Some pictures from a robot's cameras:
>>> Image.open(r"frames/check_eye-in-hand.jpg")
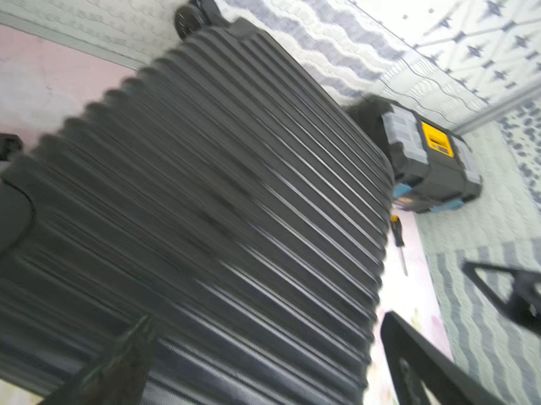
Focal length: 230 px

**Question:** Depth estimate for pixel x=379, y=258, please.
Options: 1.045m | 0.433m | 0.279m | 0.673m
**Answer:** 0.279m

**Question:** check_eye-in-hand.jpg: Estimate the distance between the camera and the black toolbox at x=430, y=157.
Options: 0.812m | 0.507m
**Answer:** 0.507m

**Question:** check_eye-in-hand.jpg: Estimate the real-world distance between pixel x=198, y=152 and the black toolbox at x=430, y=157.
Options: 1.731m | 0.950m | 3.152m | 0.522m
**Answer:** 0.522m

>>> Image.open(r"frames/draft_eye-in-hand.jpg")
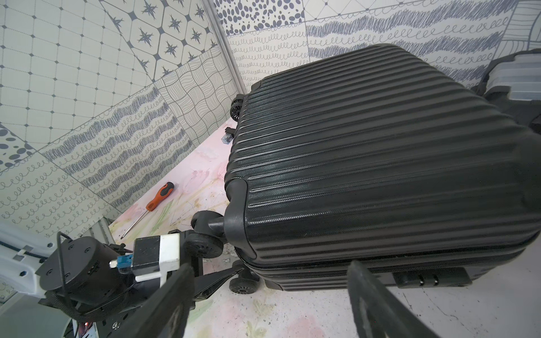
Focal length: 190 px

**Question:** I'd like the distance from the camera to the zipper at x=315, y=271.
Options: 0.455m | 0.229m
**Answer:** 0.229m

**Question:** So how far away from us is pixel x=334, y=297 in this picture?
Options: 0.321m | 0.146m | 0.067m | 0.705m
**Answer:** 0.321m

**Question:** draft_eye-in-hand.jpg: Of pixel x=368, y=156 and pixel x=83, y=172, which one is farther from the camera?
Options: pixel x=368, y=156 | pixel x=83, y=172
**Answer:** pixel x=83, y=172

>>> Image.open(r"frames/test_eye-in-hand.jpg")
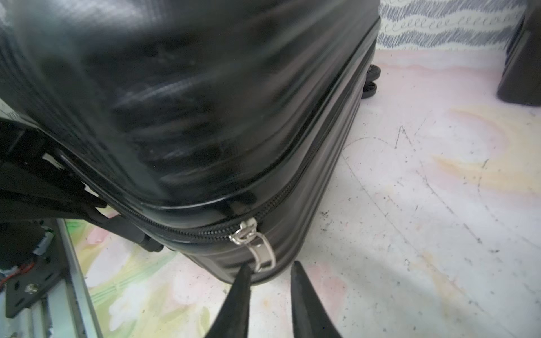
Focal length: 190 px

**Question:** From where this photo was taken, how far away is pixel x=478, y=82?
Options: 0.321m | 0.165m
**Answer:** 0.321m

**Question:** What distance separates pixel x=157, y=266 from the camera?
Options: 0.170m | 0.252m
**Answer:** 0.252m

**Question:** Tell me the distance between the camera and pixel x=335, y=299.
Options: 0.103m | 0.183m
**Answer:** 0.183m

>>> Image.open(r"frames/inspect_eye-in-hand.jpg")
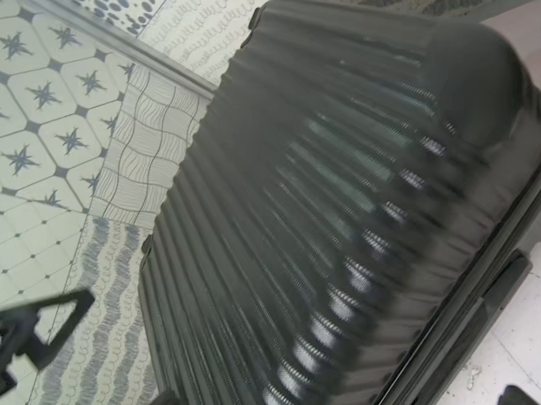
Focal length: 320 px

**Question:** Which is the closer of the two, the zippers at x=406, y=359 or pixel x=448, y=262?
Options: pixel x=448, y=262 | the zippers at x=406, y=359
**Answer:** pixel x=448, y=262

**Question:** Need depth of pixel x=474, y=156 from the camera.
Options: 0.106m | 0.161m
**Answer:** 0.161m

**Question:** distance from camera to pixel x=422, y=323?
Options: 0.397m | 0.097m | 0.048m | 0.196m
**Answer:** 0.196m

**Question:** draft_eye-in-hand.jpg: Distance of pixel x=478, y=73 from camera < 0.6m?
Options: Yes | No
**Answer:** Yes

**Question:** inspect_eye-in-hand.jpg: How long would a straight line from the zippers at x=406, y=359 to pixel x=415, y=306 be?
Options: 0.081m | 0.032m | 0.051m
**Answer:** 0.051m

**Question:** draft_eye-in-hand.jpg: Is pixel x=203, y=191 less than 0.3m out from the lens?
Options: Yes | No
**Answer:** No

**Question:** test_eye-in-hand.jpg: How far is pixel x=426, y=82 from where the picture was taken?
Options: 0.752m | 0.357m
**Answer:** 0.357m

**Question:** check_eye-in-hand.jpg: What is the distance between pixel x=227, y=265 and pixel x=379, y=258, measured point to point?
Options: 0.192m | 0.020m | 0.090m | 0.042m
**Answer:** 0.192m

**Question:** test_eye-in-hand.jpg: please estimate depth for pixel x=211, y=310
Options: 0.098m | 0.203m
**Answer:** 0.203m

